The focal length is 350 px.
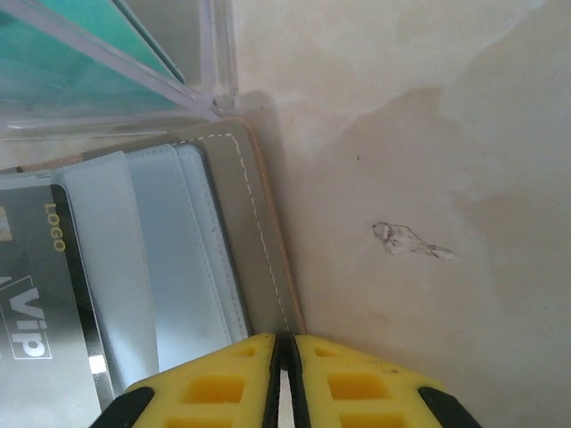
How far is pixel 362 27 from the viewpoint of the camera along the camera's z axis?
0.218 feet

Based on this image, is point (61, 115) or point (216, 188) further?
point (61, 115)

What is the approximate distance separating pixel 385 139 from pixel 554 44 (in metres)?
0.03

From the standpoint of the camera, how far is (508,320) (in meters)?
0.07

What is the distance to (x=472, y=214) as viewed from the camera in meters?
0.07

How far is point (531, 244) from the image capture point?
64 mm

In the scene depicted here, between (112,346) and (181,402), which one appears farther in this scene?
(112,346)

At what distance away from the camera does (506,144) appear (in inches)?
2.42

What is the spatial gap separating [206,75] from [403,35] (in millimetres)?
45

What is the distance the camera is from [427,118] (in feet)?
0.22

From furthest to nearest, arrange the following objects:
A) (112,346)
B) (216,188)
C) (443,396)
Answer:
(112,346) → (216,188) → (443,396)

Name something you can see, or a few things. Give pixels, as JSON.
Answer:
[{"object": "grey card", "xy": [36, 312]}]

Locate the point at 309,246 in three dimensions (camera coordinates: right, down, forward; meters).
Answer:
(0.006, 0.007, 0.085)

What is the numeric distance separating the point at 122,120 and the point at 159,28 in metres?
0.03

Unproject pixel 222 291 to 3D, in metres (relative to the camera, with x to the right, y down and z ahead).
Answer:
(-0.015, 0.018, 0.086)

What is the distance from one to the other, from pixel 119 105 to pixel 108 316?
2.33 inches

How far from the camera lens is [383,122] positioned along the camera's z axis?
0.07m

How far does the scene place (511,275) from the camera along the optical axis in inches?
2.63
